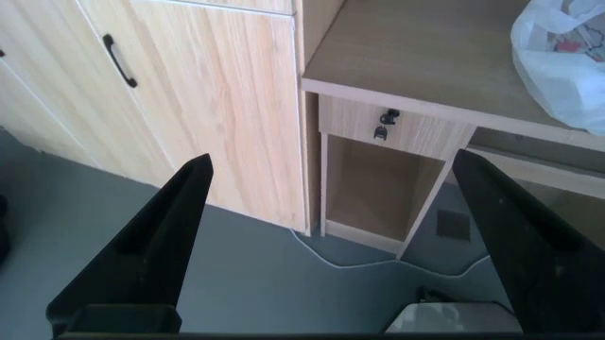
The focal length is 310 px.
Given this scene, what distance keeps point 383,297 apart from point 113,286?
1.086 meters

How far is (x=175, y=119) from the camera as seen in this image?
2.676 ft

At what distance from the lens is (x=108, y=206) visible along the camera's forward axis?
131.6 cm

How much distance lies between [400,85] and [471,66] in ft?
0.509

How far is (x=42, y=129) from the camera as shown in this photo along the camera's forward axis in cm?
119.6

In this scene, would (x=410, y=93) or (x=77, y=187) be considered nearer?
(x=410, y=93)

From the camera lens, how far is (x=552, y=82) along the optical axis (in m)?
0.477

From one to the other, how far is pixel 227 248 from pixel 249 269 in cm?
12.2

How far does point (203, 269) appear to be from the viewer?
1126 mm

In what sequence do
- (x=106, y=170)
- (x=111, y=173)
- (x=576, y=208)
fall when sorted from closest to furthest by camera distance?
(x=576, y=208) < (x=106, y=170) < (x=111, y=173)

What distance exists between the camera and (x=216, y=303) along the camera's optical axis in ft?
3.443

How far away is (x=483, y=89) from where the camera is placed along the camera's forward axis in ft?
1.791

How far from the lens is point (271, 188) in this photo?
0.931m

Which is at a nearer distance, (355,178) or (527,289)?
(527,289)

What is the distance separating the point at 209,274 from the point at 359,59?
34.93 inches

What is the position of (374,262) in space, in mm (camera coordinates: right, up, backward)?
(263, -298, -1116)

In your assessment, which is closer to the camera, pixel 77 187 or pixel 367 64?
pixel 367 64

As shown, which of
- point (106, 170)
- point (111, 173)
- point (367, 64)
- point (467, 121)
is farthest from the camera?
point (111, 173)

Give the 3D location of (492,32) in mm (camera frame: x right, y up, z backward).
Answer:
(408, 315, -658)

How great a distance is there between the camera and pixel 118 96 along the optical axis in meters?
0.824

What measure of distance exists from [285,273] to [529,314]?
1067mm

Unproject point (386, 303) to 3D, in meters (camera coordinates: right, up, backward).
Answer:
(0.281, -0.413, -1.032)

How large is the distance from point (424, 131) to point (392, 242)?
53.8 centimetres
